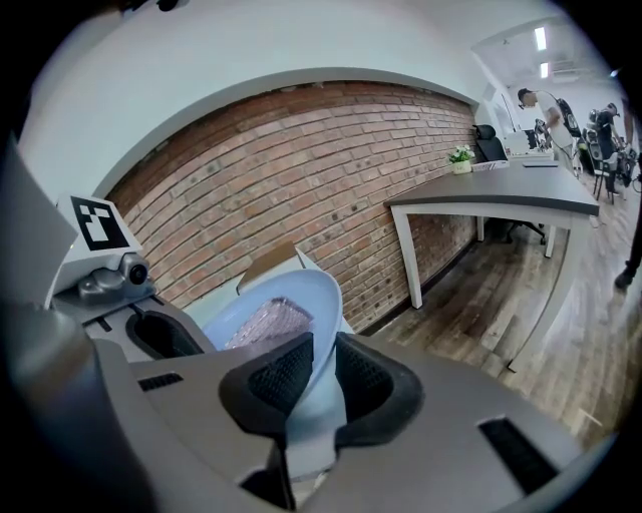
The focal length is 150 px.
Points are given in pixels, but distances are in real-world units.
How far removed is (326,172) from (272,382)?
75.2 cm

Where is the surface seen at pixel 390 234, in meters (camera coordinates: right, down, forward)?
(0.394, -0.128, 0.841)

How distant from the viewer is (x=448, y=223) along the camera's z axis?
40.23 inches

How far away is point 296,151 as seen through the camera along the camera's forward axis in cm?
59.5

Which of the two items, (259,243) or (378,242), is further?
(378,242)

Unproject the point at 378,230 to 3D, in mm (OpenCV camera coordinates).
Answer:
(307, -144, 810)

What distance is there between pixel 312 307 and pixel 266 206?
0.547 meters

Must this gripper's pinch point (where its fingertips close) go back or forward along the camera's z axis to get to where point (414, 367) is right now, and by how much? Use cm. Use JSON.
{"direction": "back", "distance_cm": 5.4}

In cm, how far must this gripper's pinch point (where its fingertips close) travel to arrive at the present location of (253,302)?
21.7

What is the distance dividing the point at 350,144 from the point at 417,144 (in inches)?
21.58

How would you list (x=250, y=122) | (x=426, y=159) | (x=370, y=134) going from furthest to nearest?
(x=426, y=159) > (x=370, y=134) > (x=250, y=122)

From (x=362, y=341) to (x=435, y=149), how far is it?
1418mm

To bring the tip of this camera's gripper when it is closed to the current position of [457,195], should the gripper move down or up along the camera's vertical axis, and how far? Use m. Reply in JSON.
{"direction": "up", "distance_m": 0.262}

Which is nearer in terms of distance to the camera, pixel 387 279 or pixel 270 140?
pixel 270 140

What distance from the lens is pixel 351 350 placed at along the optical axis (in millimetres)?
79

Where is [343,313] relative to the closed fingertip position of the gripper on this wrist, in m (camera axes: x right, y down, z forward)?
(0.127, 0.281, 0.758)

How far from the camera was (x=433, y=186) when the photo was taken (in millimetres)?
663

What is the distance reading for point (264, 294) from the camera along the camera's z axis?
0.281m

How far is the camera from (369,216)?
30.45 inches

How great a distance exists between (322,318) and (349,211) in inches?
25.32

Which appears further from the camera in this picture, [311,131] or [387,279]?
[387,279]

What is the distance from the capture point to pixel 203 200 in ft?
1.704

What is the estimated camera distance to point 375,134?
0.689 m

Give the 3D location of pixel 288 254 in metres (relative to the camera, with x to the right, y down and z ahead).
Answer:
(-0.084, -0.004, 0.359)

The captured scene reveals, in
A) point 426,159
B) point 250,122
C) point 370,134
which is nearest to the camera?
point 250,122

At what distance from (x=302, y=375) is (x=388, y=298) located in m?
0.991

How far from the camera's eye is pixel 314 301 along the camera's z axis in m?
0.207
